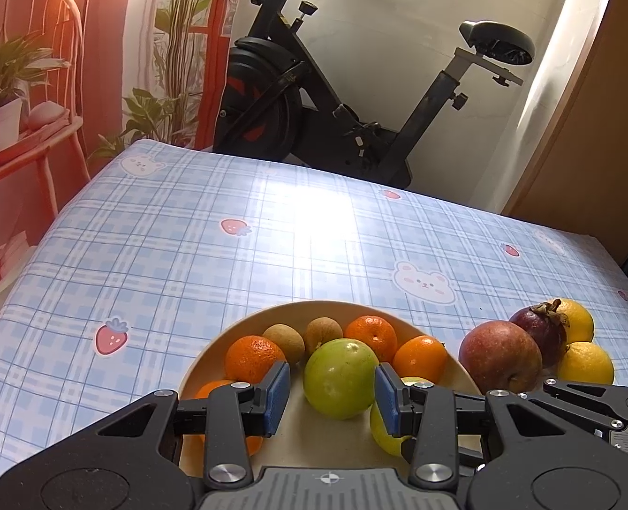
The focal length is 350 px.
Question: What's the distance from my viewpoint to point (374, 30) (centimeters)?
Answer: about 106.1 cm

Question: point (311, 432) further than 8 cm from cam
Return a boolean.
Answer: true

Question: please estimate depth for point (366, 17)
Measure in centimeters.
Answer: about 104.0 cm

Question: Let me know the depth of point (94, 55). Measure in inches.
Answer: about 20.6 in

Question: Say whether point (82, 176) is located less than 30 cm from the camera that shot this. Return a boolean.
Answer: false

